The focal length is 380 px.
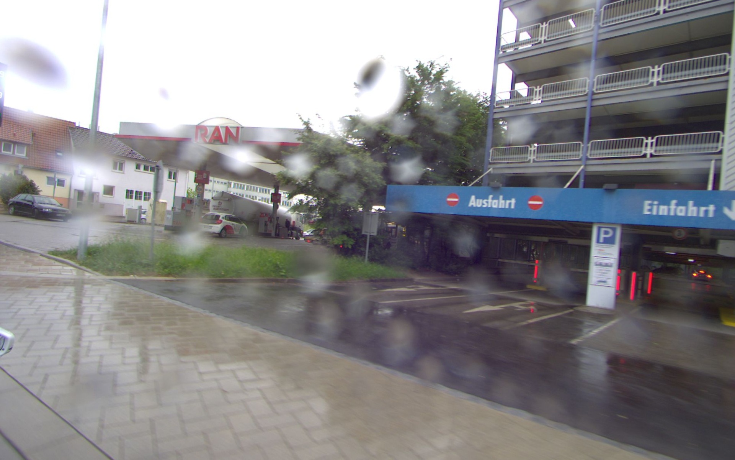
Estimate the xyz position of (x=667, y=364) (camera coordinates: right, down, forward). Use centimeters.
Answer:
(497, 199, 629)

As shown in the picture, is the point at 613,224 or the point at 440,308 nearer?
the point at 440,308

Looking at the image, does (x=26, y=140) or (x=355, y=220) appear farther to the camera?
(x=26, y=140)

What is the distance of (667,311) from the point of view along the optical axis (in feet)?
45.6

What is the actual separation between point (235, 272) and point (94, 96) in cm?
497

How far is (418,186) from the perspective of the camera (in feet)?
57.7

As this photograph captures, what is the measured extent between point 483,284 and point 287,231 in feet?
78.8

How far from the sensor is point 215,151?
20677 mm

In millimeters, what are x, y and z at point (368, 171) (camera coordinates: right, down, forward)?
(-23, -2399, 13764)

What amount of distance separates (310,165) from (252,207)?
21071 millimetres

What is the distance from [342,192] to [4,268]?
9.17 meters

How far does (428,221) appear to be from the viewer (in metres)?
18.0

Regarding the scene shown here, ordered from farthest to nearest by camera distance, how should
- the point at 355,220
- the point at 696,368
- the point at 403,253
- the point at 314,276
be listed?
the point at 403,253, the point at 355,220, the point at 314,276, the point at 696,368

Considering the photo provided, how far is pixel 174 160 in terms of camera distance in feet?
82.1

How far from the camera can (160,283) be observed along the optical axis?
7.78 meters

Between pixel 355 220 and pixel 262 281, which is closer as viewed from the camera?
pixel 262 281

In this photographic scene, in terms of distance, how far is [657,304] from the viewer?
16308 millimetres

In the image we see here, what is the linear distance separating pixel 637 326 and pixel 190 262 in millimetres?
11357

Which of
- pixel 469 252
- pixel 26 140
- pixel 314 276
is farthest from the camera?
pixel 26 140

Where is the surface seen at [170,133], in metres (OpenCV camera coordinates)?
(-10.20, -5.29, 19.45)

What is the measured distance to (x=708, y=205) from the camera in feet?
33.9

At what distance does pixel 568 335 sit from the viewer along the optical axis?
7.55m

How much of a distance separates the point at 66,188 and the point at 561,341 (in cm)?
4927
